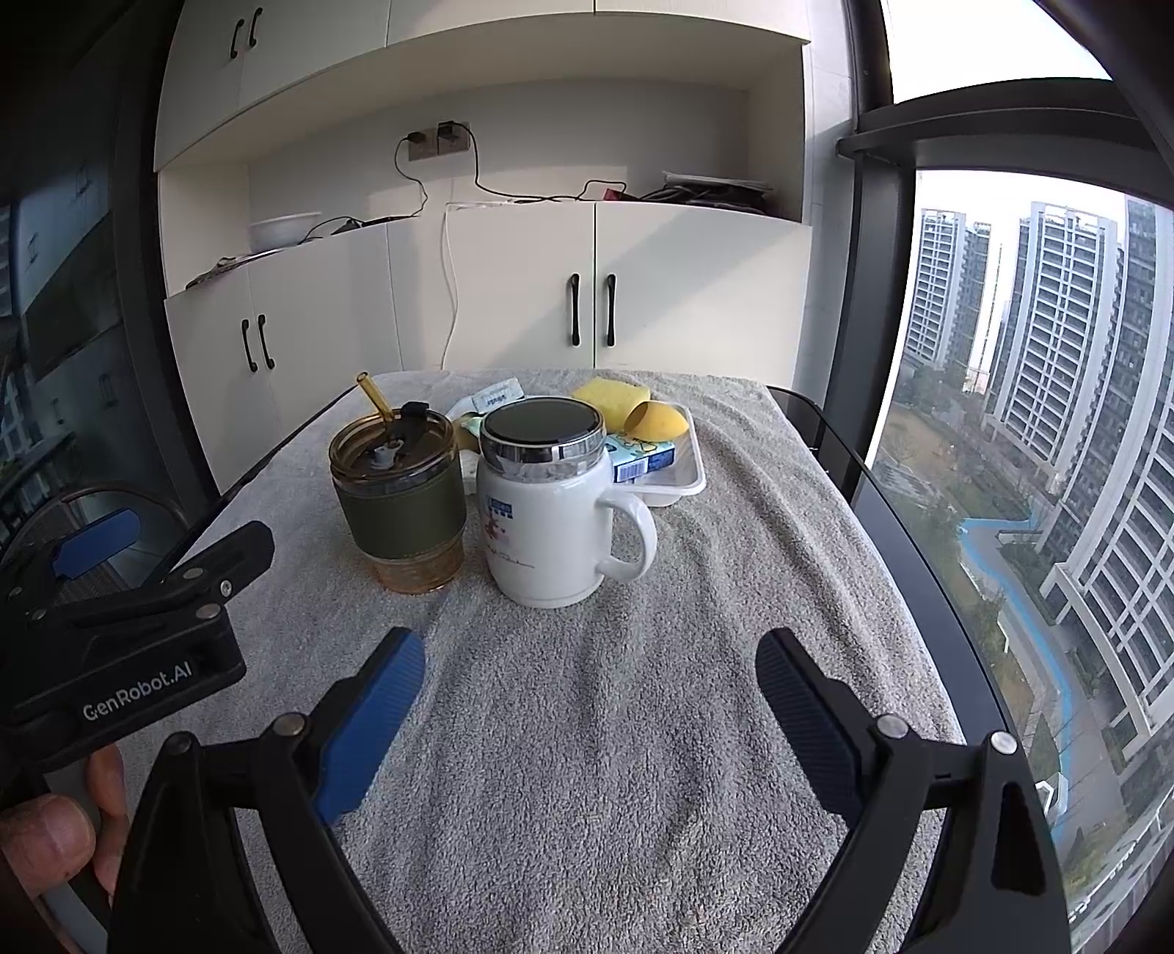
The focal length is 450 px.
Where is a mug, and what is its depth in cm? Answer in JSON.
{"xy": [547, 514], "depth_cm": 25.4}
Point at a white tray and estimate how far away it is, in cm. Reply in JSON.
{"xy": [687, 489], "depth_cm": 35.9}
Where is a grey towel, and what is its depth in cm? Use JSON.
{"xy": [588, 734], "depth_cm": 22.0}
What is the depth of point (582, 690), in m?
0.24
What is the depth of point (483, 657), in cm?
26.0
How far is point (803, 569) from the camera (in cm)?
32.0
